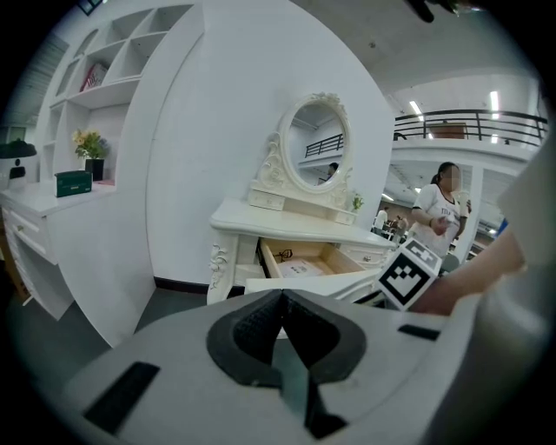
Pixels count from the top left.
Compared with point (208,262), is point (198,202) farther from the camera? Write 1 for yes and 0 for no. 0
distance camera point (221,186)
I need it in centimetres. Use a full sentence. The distance from the camera to point (221,186) is 70.1 cm.
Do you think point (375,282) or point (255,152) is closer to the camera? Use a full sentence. Comparing point (375,282) and point (255,152), the smaller distance from the camera belongs to point (375,282).
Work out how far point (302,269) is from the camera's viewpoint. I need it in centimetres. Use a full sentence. Along the camera's viewing axis, point (302,269) is 43.6 cm out.
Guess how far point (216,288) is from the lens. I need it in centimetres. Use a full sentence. The estimated depth of point (216,288) from the camera is 38.9 cm.
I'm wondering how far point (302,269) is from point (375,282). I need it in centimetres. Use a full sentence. In the real scene, point (375,282) and point (302,269) are separated by 29.6 cm, point to point.
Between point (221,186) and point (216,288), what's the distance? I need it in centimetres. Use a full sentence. The direct distance between point (221,186) and point (216,288) works out to 54.1 cm.
